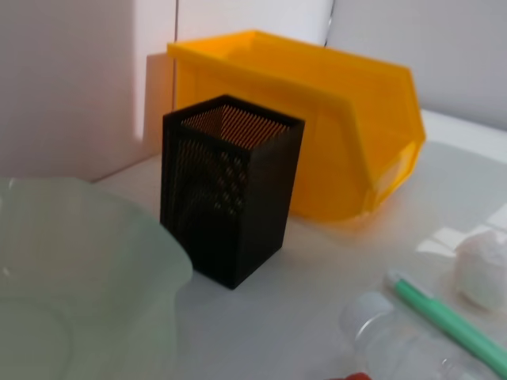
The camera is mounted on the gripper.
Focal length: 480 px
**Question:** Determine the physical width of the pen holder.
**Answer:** 9.8 cm

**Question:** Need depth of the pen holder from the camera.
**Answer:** 31.0 cm

